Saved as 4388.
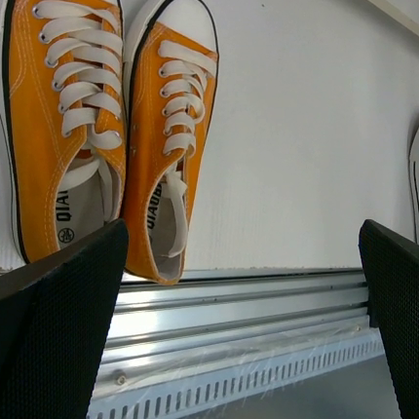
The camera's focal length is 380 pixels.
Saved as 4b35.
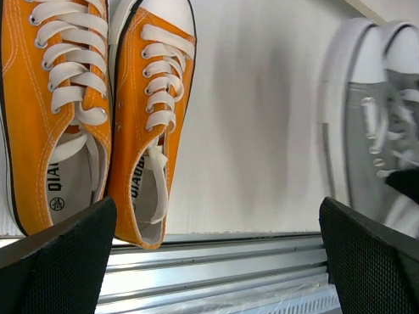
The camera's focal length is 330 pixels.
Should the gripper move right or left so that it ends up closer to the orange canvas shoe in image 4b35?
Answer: left
